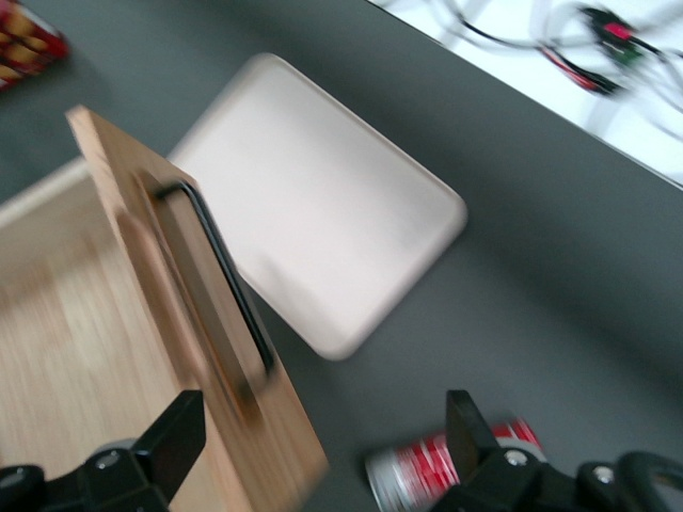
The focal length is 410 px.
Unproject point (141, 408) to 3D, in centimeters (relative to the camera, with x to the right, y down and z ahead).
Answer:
(-14.8, 11.0, 29.5)

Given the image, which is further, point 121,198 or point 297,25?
point 297,25

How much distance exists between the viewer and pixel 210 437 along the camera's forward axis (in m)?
0.171

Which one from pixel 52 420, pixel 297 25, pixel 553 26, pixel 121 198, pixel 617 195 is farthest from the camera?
pixel 297 25

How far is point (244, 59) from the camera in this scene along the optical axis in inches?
23.90

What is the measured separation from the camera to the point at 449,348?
0.505m

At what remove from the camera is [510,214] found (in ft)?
1.674

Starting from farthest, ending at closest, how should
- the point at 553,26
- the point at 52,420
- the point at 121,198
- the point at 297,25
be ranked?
the point at 297,25 > the point at 553,26 > the point at 52,420 > the point at 121,198

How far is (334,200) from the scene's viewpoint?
0.555 m

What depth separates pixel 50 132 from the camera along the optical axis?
657 millimetres

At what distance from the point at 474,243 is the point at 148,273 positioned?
40.6 centimetres

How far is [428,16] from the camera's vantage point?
1.844 ft

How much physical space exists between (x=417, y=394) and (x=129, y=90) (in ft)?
2.040

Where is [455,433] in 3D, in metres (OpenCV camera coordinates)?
(0.033, 0.054, 0.124)

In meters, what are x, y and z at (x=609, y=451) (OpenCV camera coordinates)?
(0.297, 0.220, 0.459)

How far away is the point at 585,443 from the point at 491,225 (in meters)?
0.272

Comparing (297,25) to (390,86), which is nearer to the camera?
(390,86)

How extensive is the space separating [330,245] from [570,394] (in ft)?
1.113

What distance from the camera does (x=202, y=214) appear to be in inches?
9.99

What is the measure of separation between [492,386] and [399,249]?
7.91 inches

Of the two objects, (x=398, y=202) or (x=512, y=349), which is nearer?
(x=512, y=349)

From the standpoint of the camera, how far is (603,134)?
0.500 meters

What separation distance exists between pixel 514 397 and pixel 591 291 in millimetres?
154
